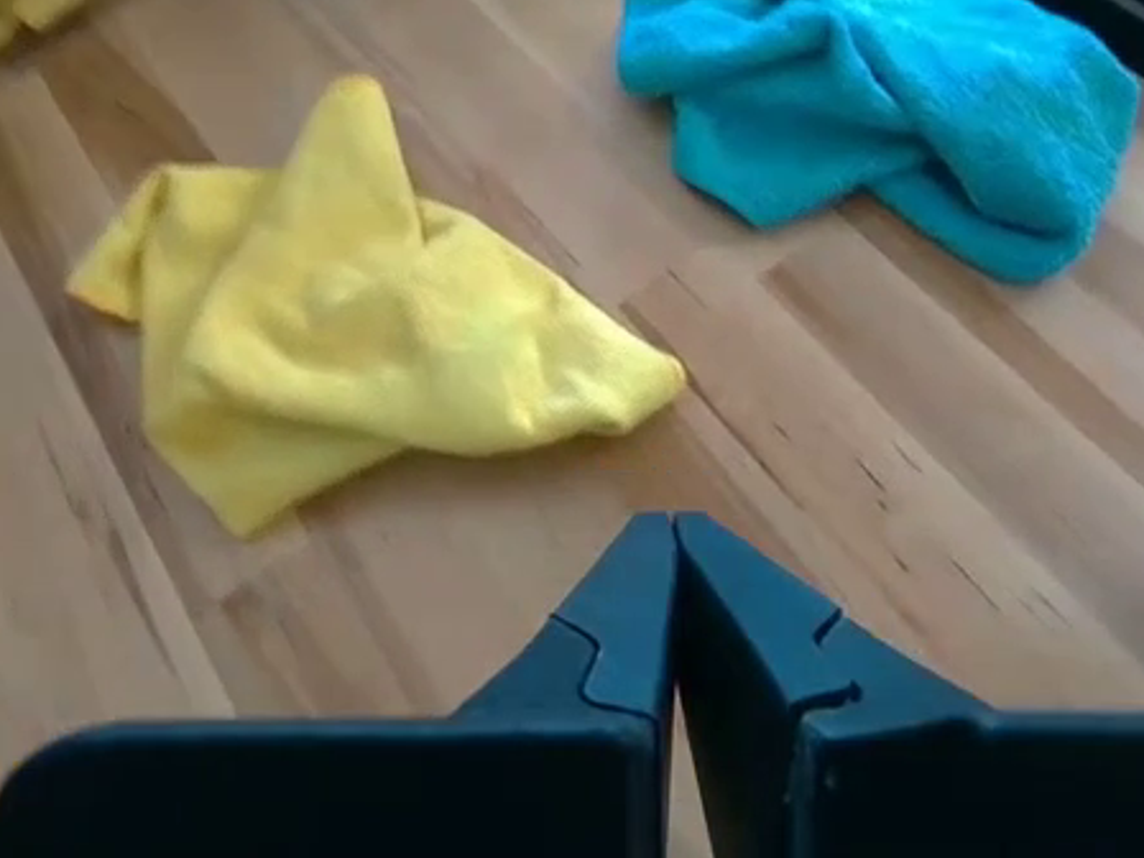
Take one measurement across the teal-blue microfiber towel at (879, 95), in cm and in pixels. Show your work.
True size ≈ 19.4 cm
Endpoints: (621, 38), (1124, 149)
Size in the image = √((1124 − 621)² + (149 − 38)²) = 515 px
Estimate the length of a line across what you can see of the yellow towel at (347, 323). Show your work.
True size ≈ 13.7 cm
Endpoints: (147, 424), (510, 242)
Size in the image = √((510 − 147)² + (424 − 242)²) = 406 px
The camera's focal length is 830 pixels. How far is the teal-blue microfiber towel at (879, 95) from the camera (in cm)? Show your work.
Distance = focal length × true size ÷ size in the image = 830 × 19.4 ÷ 515 = 31.3 cm
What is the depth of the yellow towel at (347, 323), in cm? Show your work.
Distance = focal length × true size ÷ size in the image = 830 × 13.7 ÷ 406 = 28.0 cm
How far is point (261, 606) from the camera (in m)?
0.263
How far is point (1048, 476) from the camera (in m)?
0.264
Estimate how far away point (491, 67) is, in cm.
35.9
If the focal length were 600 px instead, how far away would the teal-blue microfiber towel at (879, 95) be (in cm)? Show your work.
Distance = focal length × true size ÷ size in the image = 600 × 19.4 ÷ 515 = 22.6 cm
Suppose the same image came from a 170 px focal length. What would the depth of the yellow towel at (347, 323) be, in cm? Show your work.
Distance = focal length × true size ÷ size in the image = 170 × 13.7 ÷ 406 = 5.7 cm
